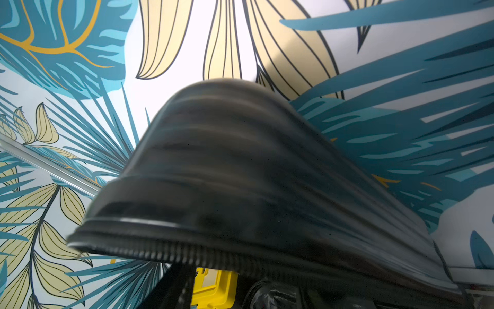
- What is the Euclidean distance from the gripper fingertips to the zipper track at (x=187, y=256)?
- About 4.5 cm.
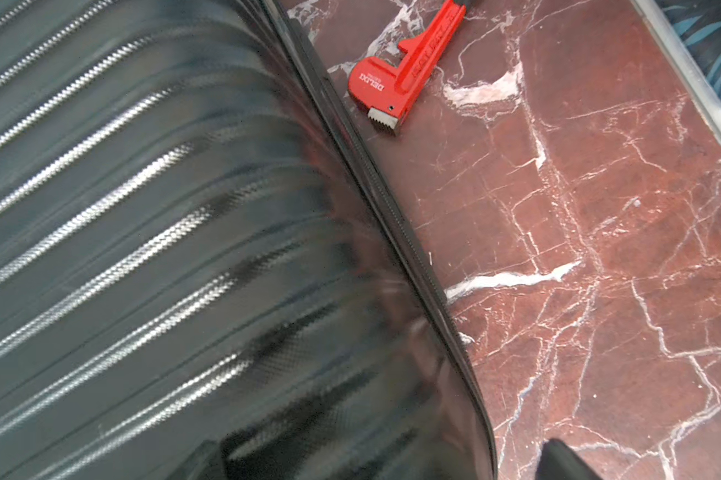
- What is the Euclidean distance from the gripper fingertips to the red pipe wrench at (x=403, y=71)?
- About 28.9 cm.
